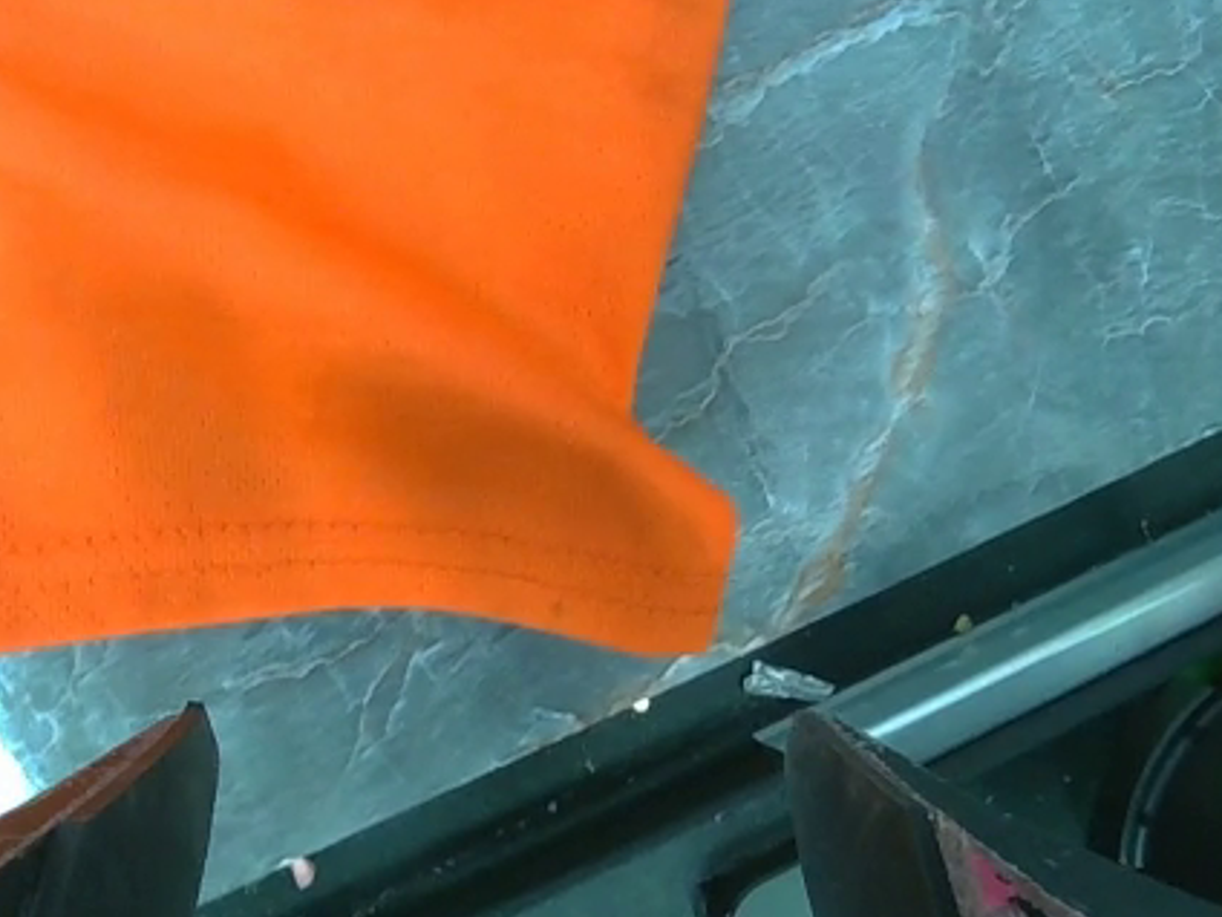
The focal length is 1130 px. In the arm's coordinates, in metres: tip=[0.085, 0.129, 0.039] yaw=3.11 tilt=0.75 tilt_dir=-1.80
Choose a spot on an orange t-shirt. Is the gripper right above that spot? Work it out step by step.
Orange t-shirt: pixel (102, 263)
Going straight down, the gripper lands at: (466, 686)
Gap right in the image ≈ -0.050 m
Gap up in the image ≈ 0.063 m
Image right, in the arm's axes = (cos(yaw), sin(yaw)) = (cos(3.11), sin(3.11)) = (-1.000, 0.032)
Image up, in the arm's axes = (-sin(yaw), cos(yaw)) = (-0.032, -1.000)
Move = gap right * image right + gap up * image up = -0.050 * (-1.000, 0.032) + 0.063 * (-0.032, -1.000) = (0.048, -0.065) m
Target = tip + move = (0.085, 0.129) + (0.048, -0.065) = (0.133, 0.064) m
Length of the move = sqrt(0.048^2 + (-0.065)^2) = 0.081 m
Lined up (within 0.02 m)? 0.081 >= 0.02, so no
